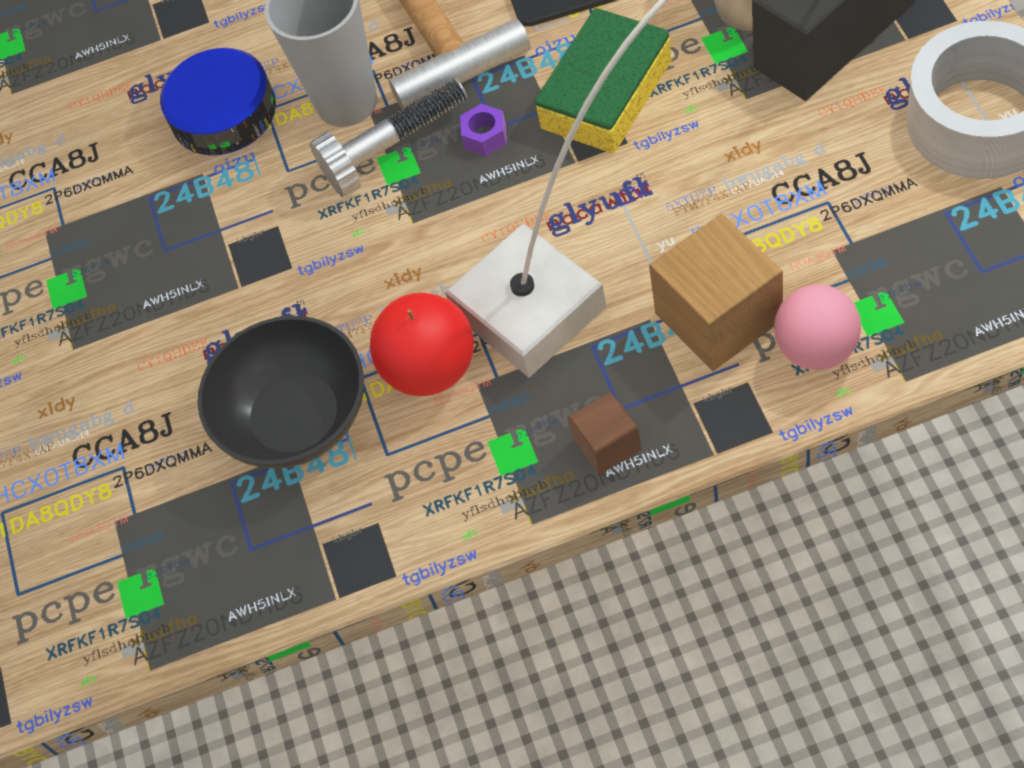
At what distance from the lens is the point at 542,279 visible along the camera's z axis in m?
1.134

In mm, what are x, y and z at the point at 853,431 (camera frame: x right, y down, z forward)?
(225, 31, 1081)

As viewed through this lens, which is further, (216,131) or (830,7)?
(216,131)

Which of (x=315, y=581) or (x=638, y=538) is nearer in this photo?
(x=315, y=581)

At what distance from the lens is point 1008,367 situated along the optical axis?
3.562 ft

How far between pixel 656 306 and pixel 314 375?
9.63 inches

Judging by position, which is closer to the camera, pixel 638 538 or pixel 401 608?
pixel 401 608

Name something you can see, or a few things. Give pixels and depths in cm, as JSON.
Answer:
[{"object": "sponge", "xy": [618, 87], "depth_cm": 120.7}, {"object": "cup", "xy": [327, 55], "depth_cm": 118.9}]

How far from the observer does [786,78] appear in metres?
1.214

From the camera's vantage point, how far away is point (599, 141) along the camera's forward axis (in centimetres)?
121.4

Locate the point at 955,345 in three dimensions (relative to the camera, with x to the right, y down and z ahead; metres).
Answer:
(0.297, -0.026, 1.100)

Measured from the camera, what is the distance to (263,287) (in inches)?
47.51

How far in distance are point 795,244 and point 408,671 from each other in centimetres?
81.0

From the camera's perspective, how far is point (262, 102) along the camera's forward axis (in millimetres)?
1258

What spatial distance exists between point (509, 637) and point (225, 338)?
2.300 feet

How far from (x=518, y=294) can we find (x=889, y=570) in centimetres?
79.1

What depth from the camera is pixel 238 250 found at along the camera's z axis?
4.026 feet

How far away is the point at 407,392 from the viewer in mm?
1113
